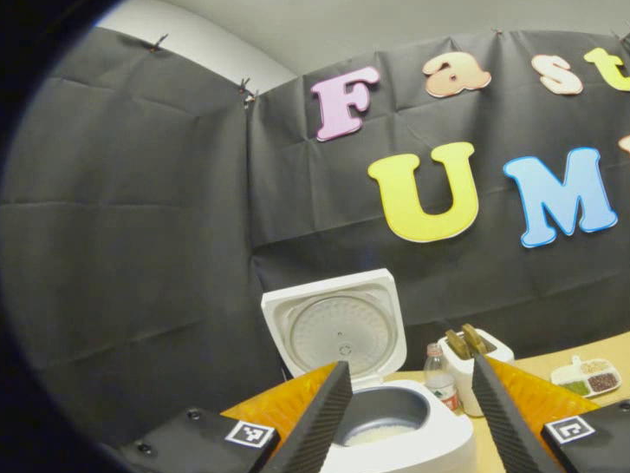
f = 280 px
Input: The spot at pixel (413, 27) from the spot at pixel (566, 292), distance in m? No need to be exact.
Output: 2.60 meters.
Input: What's the depth of the spot at pixel (321, 58) in this frame in m? No need to be exact.
Output: 2.29 meters.
Input: Please tell me whether the spot at pixel (551, 388) or the spot at pixel (558, 425) is farther from the camera.
Output: The spot at pixel (551, 388).
